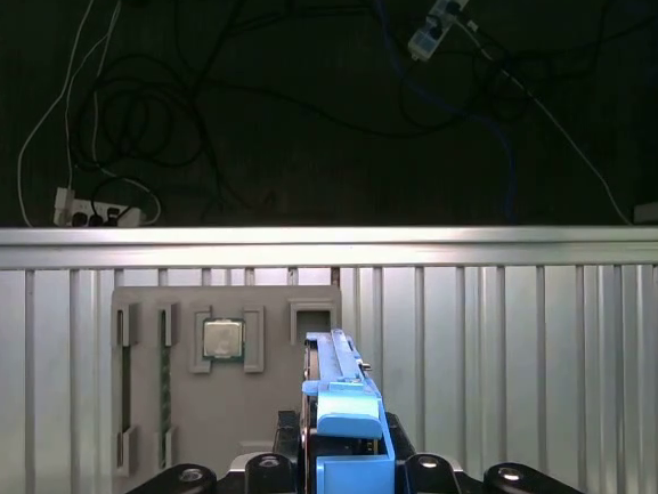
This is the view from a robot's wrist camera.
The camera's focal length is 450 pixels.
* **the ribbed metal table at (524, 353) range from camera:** 16.9 inches
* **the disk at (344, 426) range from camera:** 4.8 inches
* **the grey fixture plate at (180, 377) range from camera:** 15.5 inches
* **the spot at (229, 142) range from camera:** 48.3 inches
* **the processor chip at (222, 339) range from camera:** 15.3 inches
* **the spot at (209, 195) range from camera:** 48.2 inches
